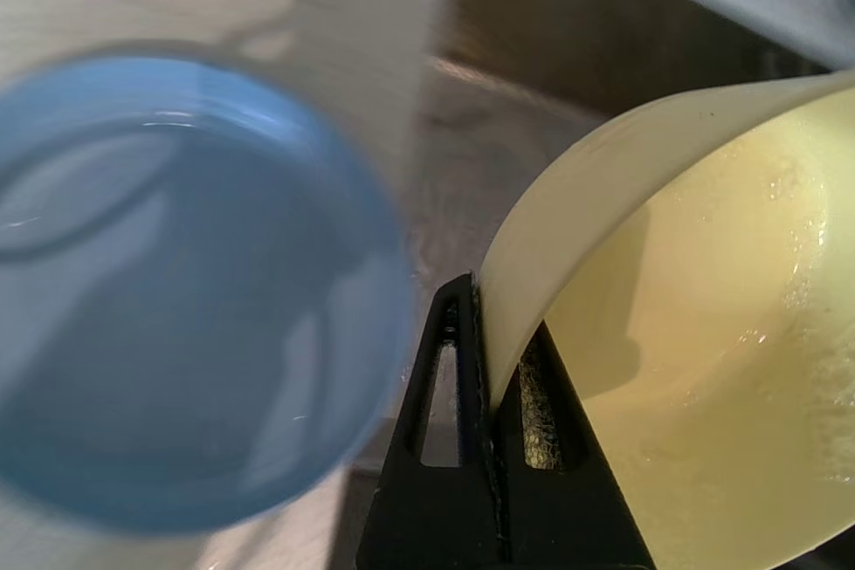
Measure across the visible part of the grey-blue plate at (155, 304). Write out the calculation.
Physical span ≈ 20.9 cm
Opposite edges: (135, 529), (177, 59)
Apparent span = √((177 − 135)² + (529 − 59)²) = 472 px
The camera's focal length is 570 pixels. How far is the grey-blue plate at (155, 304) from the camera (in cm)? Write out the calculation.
Distance from the camera = focal length × physical span / apparent span = 570 × 20.9 / 472 = 25.2 cm
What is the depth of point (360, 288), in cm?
29.1
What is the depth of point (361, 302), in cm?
29.2
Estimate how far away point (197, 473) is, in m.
0.274
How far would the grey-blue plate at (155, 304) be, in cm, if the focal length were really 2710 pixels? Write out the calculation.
Distance from the camera = focal length × physical span / apparent span = 2710 × 20.9 / 472 = 120.0 cm
